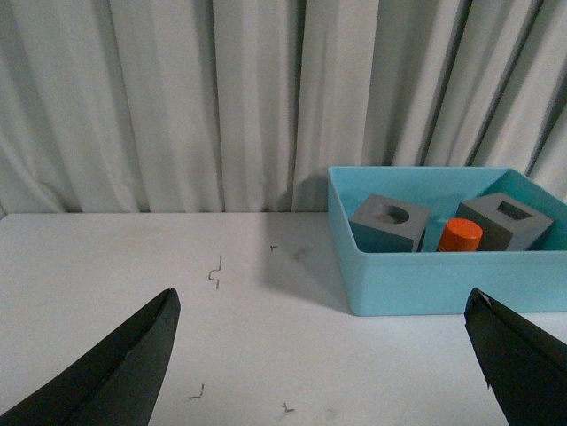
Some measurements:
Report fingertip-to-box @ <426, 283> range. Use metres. 0.346
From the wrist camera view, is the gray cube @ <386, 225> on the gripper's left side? Nope.
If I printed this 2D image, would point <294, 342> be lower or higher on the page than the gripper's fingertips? Lower.
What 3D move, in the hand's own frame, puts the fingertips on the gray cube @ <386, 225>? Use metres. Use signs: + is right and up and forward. (0.126, -0.168, 0.314)
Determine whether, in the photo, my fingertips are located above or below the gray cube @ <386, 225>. Below.
